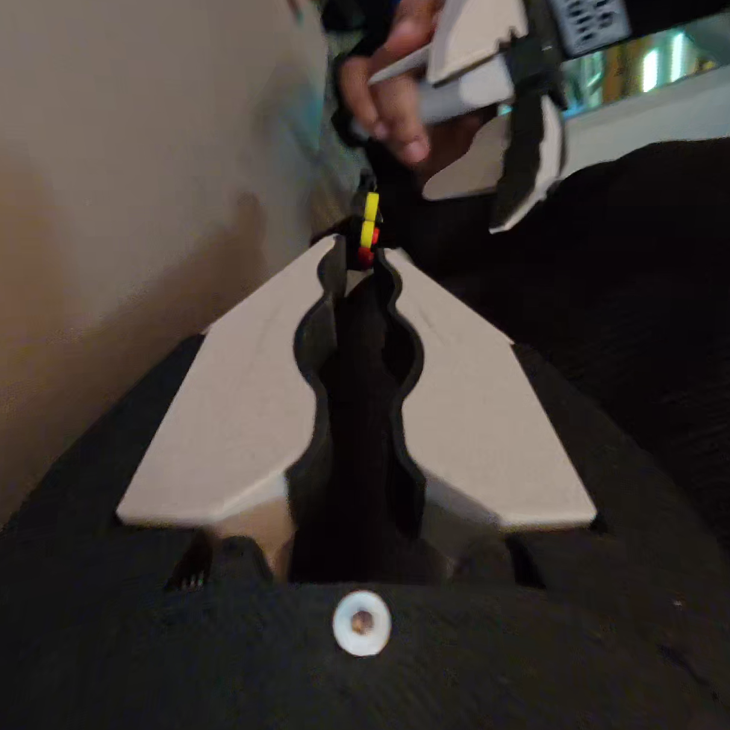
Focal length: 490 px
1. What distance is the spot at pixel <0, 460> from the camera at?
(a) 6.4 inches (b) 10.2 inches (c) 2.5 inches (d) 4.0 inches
d
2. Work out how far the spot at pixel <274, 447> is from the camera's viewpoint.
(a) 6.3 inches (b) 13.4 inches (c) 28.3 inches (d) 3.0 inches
d
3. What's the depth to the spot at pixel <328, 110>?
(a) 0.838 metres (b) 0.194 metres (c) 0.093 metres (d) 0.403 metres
d
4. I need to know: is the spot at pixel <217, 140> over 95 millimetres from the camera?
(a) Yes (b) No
a
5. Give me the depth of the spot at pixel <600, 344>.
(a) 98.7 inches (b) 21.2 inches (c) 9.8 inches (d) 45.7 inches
c
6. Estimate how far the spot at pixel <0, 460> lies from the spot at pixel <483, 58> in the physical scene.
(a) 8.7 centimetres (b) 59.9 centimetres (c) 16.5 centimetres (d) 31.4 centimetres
c
